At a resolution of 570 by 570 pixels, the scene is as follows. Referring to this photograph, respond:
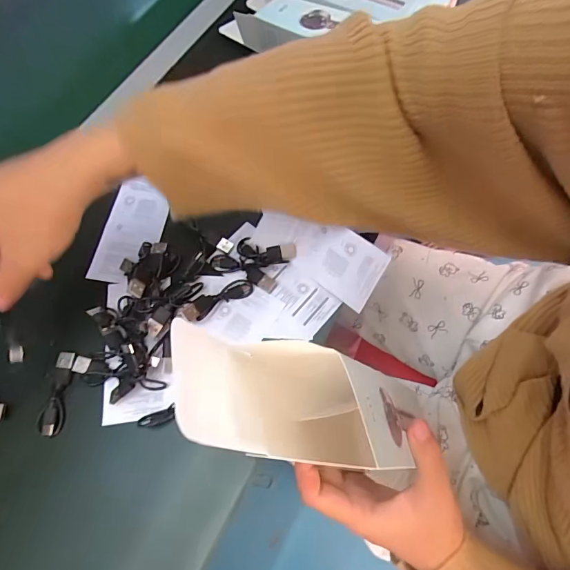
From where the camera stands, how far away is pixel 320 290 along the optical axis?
0.34m

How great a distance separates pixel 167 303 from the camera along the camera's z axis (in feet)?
1.05

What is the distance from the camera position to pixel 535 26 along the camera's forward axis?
190mm

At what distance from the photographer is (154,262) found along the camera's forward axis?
330 millimetres

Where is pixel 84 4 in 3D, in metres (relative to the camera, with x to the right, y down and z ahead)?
(-0.434, -0.607, 0.834)

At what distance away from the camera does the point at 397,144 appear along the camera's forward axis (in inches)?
10.24

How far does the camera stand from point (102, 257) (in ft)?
1.17

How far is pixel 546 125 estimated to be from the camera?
0.21 metres

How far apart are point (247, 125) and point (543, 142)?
17.5cm

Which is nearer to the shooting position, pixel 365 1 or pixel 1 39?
pixel 365 1

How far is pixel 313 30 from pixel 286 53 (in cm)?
17.0

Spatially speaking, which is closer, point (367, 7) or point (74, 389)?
point (74, 389)

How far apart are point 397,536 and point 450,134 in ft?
0.90

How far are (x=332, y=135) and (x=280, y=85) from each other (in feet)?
0.15

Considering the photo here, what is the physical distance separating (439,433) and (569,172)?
0.870 feet

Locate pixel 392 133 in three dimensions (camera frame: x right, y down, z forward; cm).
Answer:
(7.2, -10.0, 25.6)

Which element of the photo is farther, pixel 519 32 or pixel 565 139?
pixel 565 139

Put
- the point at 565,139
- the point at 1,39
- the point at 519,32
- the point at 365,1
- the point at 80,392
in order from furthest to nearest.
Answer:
the point at 1,39, the point at 365,1, the point at 80,392, the point at 565,139, the point at 519,32

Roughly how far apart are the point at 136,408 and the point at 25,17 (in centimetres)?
107.4

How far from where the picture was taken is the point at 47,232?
9.26 inches

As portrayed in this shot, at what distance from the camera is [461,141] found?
0.26 metres

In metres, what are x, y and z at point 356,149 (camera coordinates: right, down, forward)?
(0.048, -0.092, 0.261)

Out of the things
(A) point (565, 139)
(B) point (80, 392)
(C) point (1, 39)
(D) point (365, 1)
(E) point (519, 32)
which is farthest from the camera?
(C) point (1, 39)
